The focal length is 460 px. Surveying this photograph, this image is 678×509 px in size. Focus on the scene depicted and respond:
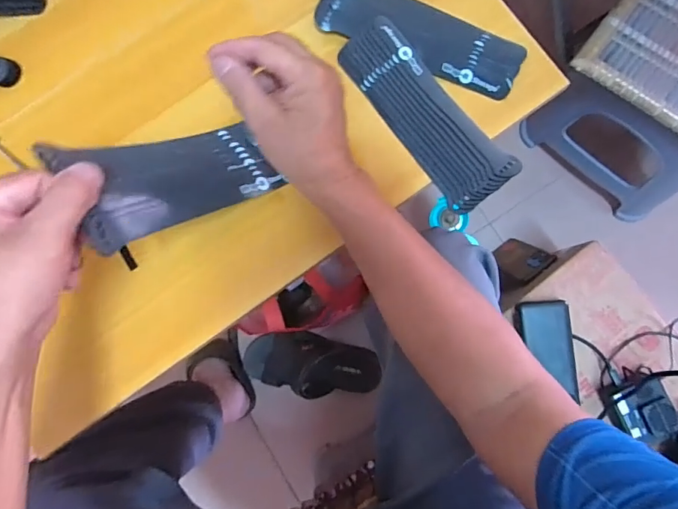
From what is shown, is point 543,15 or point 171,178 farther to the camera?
point 543,15

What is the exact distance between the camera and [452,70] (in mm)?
422

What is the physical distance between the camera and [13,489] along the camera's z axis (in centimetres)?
30.4

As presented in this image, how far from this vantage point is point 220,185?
41.4 cm

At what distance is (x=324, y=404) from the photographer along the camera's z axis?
0.918 meters

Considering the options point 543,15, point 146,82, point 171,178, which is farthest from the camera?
point 543,15

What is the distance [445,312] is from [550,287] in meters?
0.377

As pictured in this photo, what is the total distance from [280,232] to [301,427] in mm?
589

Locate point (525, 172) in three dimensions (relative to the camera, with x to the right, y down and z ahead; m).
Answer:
(0.392, -0.173, 0.915)

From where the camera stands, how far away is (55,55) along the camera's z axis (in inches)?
20.00

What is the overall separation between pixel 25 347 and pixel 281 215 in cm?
21.4

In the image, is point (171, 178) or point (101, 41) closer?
point (171, 178)

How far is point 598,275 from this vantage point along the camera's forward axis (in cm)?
63.4

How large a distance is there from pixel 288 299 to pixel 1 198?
62.3cm

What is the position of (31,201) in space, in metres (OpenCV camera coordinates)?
(-0.190, -0.035, 0.315)

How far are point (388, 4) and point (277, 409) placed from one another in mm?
751

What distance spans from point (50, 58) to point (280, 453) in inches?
29.07

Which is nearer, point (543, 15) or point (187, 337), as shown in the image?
point (187, 337)

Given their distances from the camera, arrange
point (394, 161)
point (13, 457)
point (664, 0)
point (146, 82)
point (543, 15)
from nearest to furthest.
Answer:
point (13, 457) → point (394, 161) → point (146, 82) → point (664, 0) → point (543, 15)

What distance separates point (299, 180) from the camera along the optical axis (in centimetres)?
35.3

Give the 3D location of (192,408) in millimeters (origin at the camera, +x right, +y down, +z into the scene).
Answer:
(-218, 231, 755)

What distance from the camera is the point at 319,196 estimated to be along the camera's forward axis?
0.354 meters

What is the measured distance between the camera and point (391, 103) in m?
0.437
